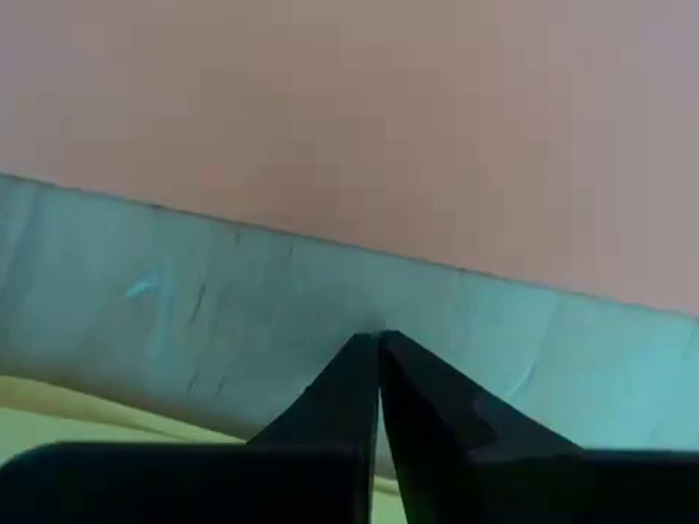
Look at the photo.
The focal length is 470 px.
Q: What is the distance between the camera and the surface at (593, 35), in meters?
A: 0.11 meters from the camera.
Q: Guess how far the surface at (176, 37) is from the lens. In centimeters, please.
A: Roughly 8 centimeters from the viewpoint.
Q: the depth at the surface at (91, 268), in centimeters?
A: The surface at (91, 268) sits about 9 centimeters away.
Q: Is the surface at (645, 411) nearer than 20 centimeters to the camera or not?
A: yes
